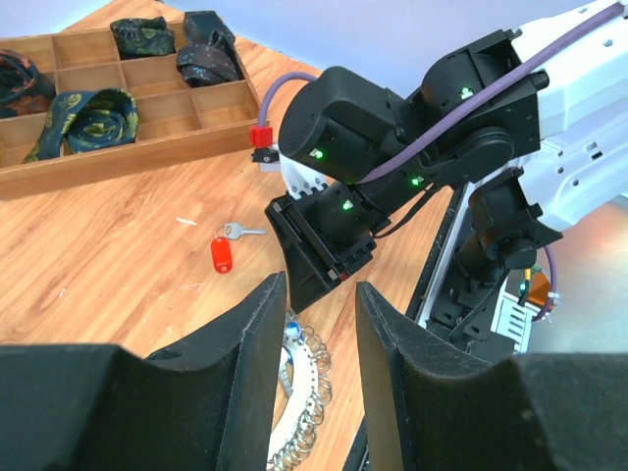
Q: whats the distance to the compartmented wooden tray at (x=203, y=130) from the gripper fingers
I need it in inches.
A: 17
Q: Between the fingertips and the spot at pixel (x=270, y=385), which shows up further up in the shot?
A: the fingertips
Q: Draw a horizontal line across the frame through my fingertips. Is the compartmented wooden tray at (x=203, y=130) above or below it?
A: above
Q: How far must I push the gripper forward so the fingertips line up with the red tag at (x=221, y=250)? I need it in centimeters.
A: 20
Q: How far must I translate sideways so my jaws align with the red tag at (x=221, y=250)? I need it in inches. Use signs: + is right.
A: -5
